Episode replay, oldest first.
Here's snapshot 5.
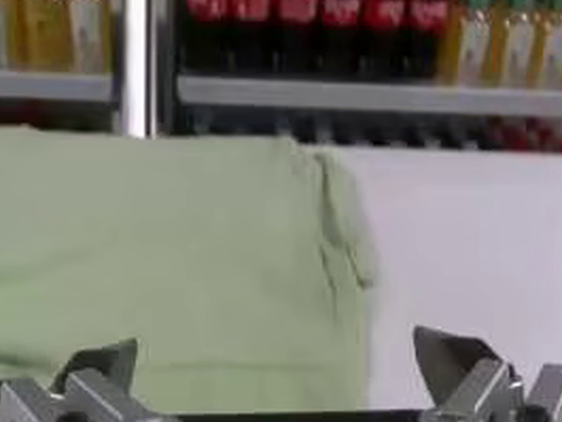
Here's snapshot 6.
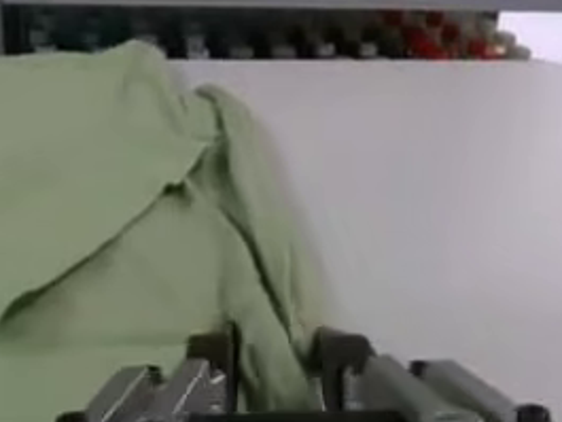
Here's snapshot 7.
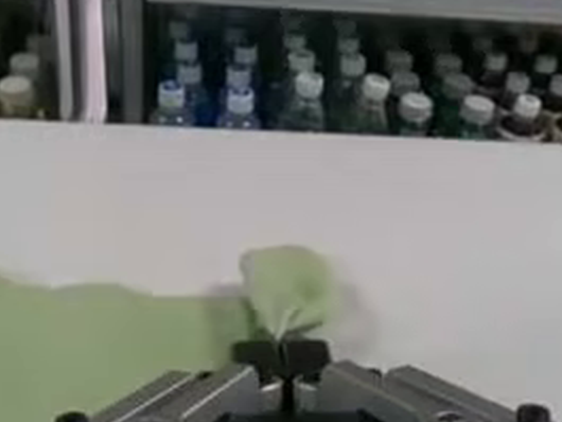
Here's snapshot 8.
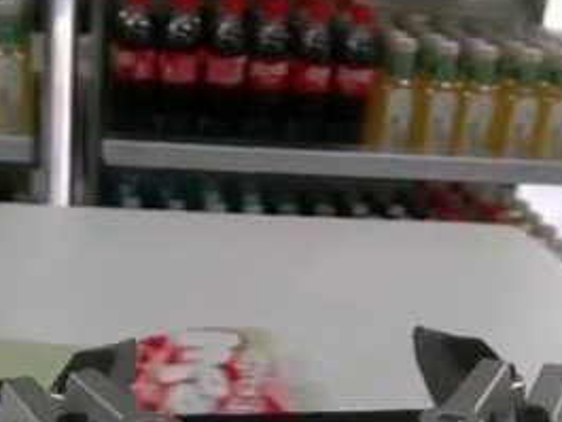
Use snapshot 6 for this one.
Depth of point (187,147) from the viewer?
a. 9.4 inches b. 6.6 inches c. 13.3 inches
c
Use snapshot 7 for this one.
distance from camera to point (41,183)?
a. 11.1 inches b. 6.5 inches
a
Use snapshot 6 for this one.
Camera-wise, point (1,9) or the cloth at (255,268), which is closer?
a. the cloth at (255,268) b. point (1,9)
a
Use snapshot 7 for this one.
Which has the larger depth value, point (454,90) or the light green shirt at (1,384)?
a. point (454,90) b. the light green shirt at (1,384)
a
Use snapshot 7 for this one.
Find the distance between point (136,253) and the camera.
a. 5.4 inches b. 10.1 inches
b
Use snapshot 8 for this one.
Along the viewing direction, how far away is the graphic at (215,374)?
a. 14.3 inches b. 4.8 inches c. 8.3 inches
a
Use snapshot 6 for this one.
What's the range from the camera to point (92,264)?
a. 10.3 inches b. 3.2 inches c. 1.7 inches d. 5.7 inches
a
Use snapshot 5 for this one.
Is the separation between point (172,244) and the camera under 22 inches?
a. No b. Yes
b
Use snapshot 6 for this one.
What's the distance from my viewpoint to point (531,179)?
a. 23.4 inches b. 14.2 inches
b
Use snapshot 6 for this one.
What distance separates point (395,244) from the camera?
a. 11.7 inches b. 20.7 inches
a
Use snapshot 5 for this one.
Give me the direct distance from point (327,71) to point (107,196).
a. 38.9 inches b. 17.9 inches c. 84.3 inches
b
